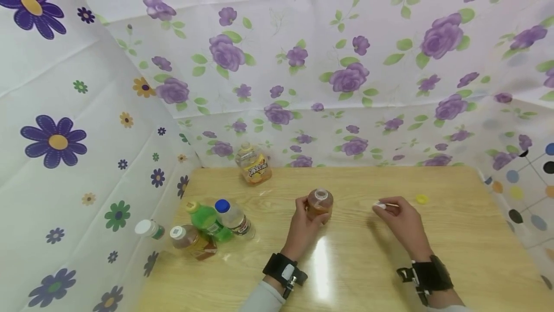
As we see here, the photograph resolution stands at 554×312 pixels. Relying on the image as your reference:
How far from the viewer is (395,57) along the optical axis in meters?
0.453

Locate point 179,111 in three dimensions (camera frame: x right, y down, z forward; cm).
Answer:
(-28.2, -14.3, 60.6)

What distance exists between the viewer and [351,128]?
632 mm

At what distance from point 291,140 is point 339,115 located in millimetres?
179

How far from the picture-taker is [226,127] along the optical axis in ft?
2.181

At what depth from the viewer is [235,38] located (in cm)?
46.3

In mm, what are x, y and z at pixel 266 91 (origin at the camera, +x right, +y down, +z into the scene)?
(-32, -188, 557)

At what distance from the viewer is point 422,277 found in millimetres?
406

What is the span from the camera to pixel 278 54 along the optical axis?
1.572ft

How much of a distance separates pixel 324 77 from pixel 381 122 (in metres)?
0.225

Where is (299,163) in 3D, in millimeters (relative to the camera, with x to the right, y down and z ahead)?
(78, 26, 777)

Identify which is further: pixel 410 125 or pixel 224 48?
pixel 410 125

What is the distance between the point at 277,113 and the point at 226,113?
0.150m

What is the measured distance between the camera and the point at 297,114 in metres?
0.615

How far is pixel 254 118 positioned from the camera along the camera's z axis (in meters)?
0.632

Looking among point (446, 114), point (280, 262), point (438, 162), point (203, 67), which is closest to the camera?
point (280, 262)

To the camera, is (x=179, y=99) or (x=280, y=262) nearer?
(x=280, y=262)

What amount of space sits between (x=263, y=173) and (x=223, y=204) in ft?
0.880

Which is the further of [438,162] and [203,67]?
[438,162]

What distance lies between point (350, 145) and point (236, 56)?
1.456 feet

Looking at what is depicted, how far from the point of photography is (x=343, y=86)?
1.719 feet

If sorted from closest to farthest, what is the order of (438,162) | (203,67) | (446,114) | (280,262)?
(280,262), (203,67), (446,114), (438,162)

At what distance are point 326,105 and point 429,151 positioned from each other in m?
0.396
